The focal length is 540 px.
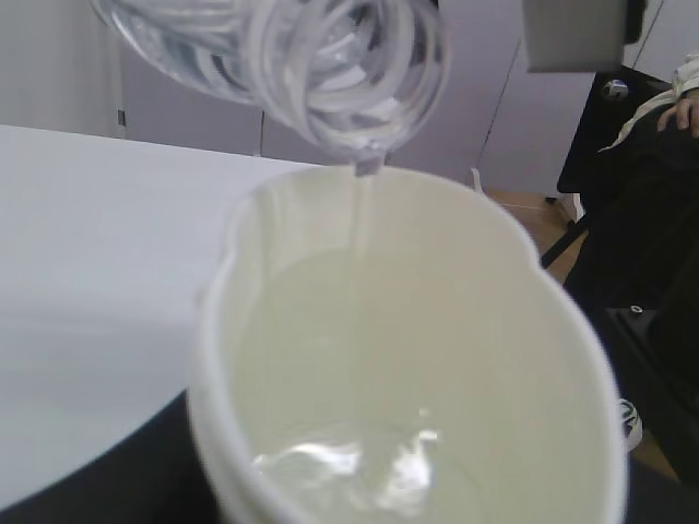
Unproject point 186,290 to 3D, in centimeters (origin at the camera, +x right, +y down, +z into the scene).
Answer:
(-9.8, 2.8, 32.2)

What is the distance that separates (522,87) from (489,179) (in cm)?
33.2

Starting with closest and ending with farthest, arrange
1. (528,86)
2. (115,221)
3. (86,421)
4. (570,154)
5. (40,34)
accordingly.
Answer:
(86,421) < (115,221) < (40,34) < (570,154) < (528,86)

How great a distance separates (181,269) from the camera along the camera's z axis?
33.8cm

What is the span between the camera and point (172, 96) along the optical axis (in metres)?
1.480

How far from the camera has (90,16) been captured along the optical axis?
1227 millimetres

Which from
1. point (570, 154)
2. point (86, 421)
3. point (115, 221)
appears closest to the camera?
point (86, 421)

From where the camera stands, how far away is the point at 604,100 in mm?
1208

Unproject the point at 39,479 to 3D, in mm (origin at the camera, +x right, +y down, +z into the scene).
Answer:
(-122, 93, 214)

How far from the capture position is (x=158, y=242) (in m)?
0.358

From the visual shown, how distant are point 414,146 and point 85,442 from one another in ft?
5.262

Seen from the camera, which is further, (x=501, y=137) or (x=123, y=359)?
(x=501, y=137)

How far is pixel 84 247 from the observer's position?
0.341 meters

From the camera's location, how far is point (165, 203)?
0.399 m

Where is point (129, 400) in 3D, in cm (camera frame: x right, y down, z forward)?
(-10.2, 7.2, 25.2)

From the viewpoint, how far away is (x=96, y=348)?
27.5cm

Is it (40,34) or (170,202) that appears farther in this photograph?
(40,34)

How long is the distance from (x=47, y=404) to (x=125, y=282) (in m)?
0.091

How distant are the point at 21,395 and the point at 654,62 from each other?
1.888 meters

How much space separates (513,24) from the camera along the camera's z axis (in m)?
1.577

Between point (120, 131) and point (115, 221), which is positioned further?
point (120, 131)

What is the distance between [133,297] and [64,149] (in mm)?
202

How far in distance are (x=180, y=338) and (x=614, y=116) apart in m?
1.213
